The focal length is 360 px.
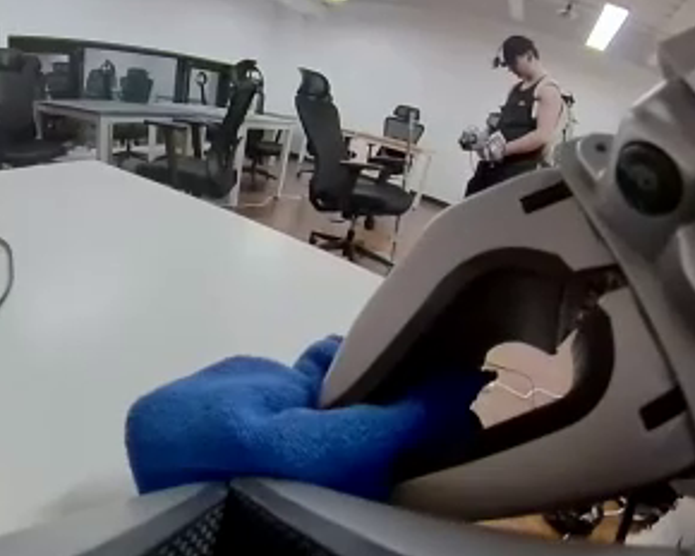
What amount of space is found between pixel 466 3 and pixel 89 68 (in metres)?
4.71

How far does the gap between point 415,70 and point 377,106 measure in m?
0.71

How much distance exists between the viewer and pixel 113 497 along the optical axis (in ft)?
0.41

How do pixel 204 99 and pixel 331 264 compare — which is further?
pixel 204 99

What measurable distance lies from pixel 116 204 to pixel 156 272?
0.696ft

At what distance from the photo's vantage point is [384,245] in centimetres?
289.4

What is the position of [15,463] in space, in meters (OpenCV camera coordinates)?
(-0.152, 0.092, 0.111)

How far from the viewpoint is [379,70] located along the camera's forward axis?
481.9cm

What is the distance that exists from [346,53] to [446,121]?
1.73m

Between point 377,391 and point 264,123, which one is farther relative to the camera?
point 264,123

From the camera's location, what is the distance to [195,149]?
2350 mm

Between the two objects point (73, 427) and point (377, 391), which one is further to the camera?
point (73, 427)

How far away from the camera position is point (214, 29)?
13.092 ft

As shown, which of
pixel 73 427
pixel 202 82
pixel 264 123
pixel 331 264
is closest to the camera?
pixel 73 427

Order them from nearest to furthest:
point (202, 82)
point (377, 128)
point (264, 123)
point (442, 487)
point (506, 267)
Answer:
point (442, 487) < point (506, 267) < point (264, 123) < point (202, 82) < point (377, 128)

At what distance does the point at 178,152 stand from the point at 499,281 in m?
2.29

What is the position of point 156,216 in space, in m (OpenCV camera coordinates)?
(-0.247, -0.086, 0.430)

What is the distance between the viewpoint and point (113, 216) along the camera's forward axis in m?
0.40

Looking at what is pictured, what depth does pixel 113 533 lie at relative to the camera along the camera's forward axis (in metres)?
0.05

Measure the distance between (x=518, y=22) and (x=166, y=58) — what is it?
14.404ft

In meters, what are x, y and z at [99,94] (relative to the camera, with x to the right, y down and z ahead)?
(-2.487, -2.055, 3.015)

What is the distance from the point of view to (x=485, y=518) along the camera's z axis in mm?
86

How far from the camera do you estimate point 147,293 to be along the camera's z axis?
0.900 feet
